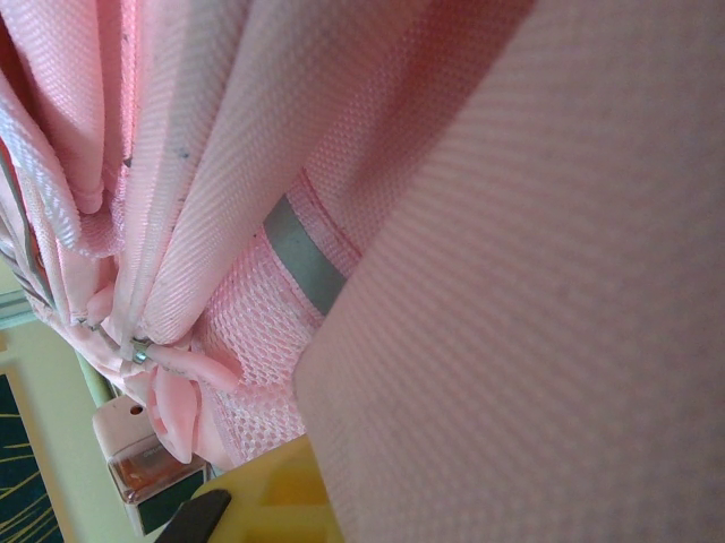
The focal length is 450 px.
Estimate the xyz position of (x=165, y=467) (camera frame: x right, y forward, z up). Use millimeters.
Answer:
(-129, 291, -126)

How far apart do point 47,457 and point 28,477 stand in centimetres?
3.0

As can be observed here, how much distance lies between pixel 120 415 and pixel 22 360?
19.44 inches

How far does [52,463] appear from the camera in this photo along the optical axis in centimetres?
62.6

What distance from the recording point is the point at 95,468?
0.64 metres

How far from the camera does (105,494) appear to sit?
632mm

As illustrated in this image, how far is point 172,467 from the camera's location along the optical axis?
0.957ft

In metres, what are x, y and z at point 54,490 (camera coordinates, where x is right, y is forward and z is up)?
(-0.427, 0.615, -0.298)

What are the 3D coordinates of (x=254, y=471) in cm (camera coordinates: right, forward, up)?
(-1.7, 6.8, -3.0)

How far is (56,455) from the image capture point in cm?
63.1

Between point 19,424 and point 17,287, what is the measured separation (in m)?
0.20

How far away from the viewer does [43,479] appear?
2.020 ft

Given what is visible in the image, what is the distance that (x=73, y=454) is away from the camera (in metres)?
0.64

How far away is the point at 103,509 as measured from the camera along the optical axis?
625 mm

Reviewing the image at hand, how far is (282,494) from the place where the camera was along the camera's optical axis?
66 mm

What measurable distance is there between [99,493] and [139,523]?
17.36 inches

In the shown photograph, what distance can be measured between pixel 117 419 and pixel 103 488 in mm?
440
